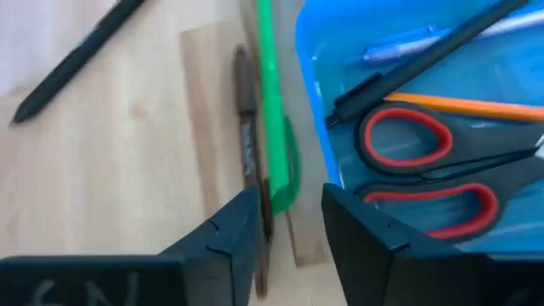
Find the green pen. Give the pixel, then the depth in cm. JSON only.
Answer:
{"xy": [274, 119], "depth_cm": 15.3}

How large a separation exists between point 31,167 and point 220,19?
0.150 metres

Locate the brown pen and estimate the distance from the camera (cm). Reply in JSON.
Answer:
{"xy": [249, 145], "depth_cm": 15.7}

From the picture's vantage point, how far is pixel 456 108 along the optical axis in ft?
0.463

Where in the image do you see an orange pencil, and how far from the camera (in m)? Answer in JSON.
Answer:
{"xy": [472, 105], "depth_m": 0.139}

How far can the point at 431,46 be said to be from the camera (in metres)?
0.145

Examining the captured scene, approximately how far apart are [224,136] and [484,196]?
0.449ft

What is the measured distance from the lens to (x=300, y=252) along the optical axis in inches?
5.77

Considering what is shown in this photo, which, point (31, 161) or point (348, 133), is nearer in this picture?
point (348, 133)

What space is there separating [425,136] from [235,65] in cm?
11.5

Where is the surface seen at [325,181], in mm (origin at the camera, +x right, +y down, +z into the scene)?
(30, 15, 151)

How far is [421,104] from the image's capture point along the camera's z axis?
144mm

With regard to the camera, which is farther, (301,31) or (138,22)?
(138,22)

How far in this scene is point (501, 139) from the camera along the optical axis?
134 millimetres

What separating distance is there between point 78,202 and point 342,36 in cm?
18.3

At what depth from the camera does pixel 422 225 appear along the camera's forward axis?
0.461 ft

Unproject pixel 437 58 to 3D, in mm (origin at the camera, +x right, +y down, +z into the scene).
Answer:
(87, -50, 144)

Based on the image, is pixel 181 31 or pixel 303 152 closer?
pixel 303 152

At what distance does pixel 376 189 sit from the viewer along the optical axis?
0.139 m

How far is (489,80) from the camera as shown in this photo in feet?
0.486
